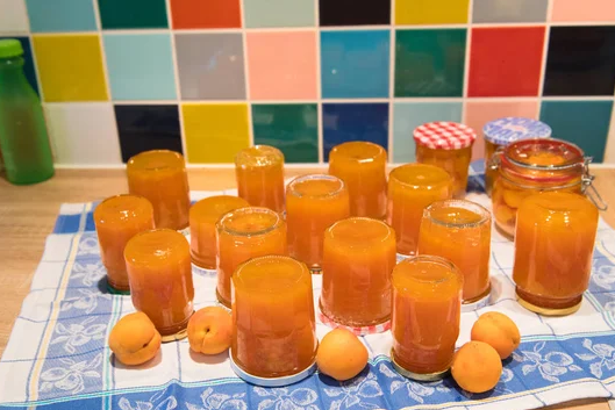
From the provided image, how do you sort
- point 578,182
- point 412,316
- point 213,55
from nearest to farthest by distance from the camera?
point 412,316, point 578,182, point 213,55

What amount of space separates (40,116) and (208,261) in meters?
0.58

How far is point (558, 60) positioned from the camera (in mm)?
1441

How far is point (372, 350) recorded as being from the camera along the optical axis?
39.4 inches

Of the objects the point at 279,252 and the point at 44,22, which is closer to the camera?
the point at 279,252

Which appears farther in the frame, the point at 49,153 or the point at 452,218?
the point at 49,153

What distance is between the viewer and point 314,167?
5.12 ft

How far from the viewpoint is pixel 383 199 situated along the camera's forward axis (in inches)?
51.7

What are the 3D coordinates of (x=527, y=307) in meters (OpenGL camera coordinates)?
(0.33, -0.15, -1.09)

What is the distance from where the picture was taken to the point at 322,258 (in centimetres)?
112

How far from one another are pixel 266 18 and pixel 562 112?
24.9 inches

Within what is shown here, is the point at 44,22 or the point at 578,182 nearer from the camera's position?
the point at 578,182

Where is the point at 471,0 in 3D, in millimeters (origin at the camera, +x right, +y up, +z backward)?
(316, 395, -1398)

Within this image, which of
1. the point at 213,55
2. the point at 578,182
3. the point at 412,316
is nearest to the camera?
the point at 412,316

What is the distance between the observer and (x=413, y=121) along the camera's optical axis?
151 cm

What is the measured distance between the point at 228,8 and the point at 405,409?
0.89m

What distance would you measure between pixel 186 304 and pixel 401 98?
68cm

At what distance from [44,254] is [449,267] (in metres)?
0.71

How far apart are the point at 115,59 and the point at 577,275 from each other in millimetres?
998

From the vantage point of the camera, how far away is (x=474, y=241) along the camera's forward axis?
1.05m

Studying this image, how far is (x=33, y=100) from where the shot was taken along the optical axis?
149cm

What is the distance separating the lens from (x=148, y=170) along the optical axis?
1284mm

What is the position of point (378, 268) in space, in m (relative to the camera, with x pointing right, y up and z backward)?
(0.10, -0.09, -1.02)
